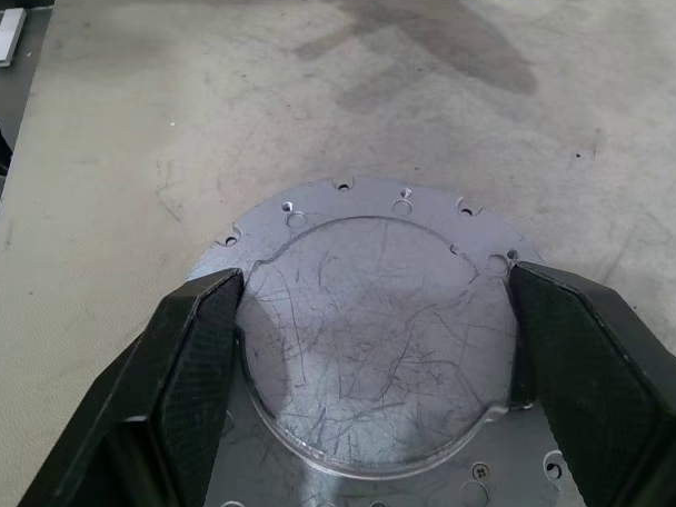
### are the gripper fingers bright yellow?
No, they're black.

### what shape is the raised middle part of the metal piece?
It's roughly circular, like a flat disc.

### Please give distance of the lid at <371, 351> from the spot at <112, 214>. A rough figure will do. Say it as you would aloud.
Ninety-five millimetres.

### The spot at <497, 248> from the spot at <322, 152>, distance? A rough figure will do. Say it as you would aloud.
Seventy-two millimetres.

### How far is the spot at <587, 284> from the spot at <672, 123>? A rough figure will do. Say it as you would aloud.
One hundred nineteen millimetres.

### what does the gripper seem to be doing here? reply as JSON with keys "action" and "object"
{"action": "gripping or about to grip", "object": "scratched round metal part"}

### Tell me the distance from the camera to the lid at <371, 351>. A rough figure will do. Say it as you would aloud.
Ninety-three millimetres.

